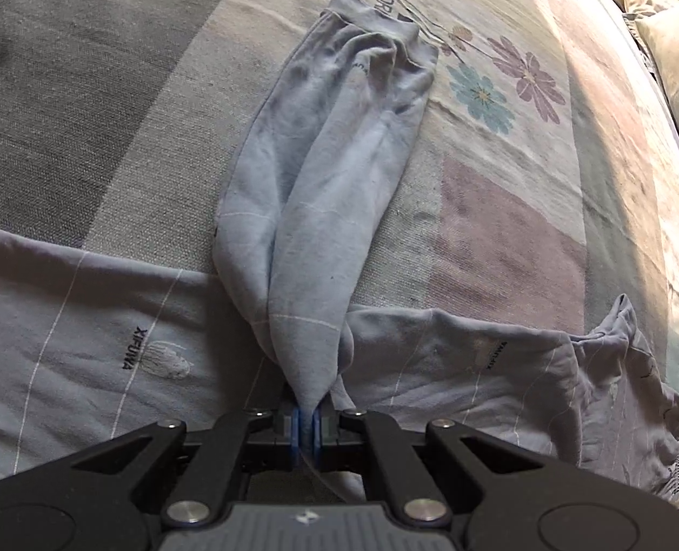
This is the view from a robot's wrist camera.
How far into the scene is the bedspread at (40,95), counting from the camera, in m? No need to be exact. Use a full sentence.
Seen from the camera, the bedspread at (40,95) lies at a depth of 0.15 metres.
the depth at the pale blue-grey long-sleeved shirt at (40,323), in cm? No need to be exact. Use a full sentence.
Along the camera's viewing axis, the pale blue-grey long-sleeved shirt at (40,323) is 13 centimetres out.
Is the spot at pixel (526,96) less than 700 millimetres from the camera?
Yes
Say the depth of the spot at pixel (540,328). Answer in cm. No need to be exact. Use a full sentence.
The estimated depth of the spot at pixel (540,328) from the camera is 26 centimetres.
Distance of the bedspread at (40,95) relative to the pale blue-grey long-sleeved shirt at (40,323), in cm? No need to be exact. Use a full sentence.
A string stretched from the pale blue-grey long-sleeved shirt at (40,323) to the bedspread at (40,95) would measure 12 centimetres.
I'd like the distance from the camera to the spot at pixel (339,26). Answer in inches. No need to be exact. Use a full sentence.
The camera sees the spot at pixel (339,26) at a depth of 9 inches.
